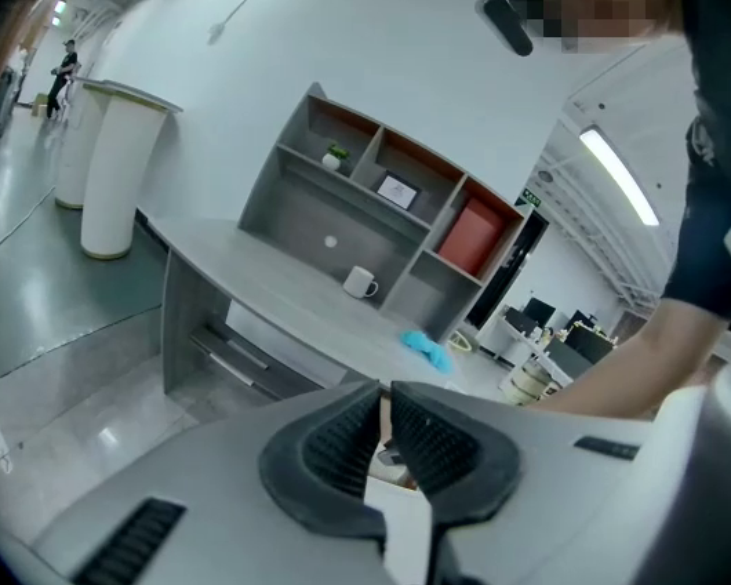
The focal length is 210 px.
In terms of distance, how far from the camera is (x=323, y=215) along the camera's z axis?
78.1 cm

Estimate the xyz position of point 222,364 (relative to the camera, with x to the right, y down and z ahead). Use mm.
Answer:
(-547, 281, 706)

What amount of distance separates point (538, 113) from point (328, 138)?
908 mm

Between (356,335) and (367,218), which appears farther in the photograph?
(367,218)

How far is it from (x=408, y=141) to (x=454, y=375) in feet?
2.502

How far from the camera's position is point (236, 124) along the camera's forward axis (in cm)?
71.7

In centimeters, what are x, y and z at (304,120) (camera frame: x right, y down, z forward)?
(-24.8, -64.4, 63.0)

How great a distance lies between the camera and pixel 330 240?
0.806 metres

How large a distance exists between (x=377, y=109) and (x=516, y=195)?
64.9 centimetres

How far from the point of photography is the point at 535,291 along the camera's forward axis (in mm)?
3055

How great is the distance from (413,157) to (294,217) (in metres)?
0.521

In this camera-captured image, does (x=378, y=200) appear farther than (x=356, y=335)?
Yes

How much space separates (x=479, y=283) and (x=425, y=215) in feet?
1.046

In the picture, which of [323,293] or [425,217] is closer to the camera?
[323,293]

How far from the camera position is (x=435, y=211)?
0.715 meters

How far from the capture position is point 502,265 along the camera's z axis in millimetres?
3377

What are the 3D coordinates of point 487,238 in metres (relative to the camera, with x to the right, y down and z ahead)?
(0.451, -0.199, 0.674)

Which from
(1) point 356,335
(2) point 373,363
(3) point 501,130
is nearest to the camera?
(2) point 373,363

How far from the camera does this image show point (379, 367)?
449mm

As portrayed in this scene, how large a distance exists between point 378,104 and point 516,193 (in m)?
0.655

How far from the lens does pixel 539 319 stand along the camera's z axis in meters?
2.427

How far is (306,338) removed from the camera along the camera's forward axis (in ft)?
1.359

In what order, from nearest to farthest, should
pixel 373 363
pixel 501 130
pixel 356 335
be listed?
pixel 373 363
pixel 356 335
pixel 501 130
